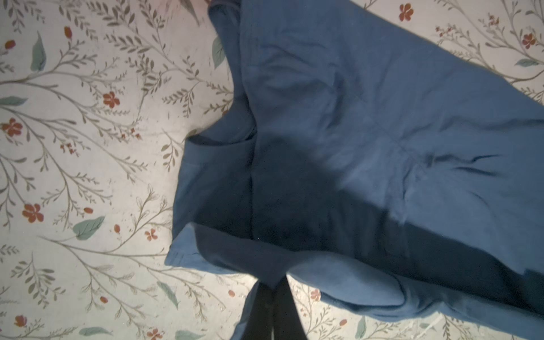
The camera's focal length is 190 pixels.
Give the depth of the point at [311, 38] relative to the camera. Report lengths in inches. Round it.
~7 in.
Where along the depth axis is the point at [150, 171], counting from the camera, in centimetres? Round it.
~19 cm.
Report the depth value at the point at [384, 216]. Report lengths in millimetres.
~202 mm.
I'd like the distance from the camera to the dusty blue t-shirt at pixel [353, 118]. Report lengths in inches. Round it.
~7 in.
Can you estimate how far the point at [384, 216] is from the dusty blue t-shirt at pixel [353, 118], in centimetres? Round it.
~10 cm.
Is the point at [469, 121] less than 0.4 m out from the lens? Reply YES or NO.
YES.
